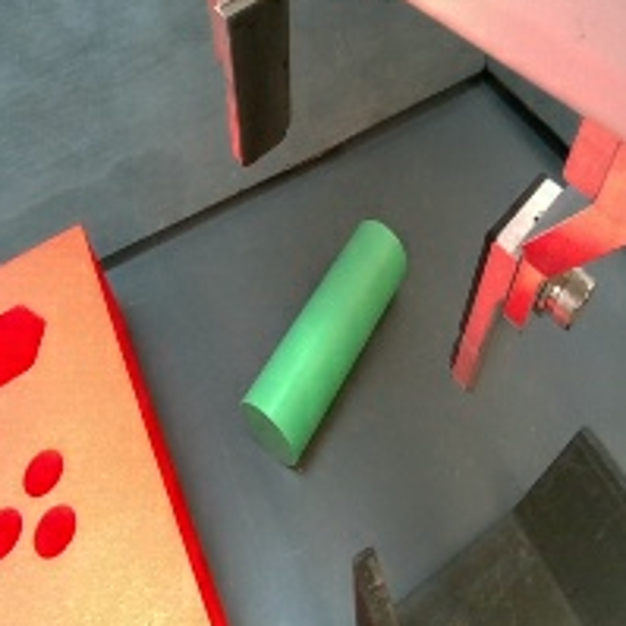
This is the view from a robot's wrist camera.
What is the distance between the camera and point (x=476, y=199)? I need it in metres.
It's 0.305 m away.
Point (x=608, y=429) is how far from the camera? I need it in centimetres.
That's 22.5 cm.
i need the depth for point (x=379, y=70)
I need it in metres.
Looks like 0.332 m.
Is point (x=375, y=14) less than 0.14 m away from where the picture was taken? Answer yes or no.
No.
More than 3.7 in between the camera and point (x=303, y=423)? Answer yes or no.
Yes.
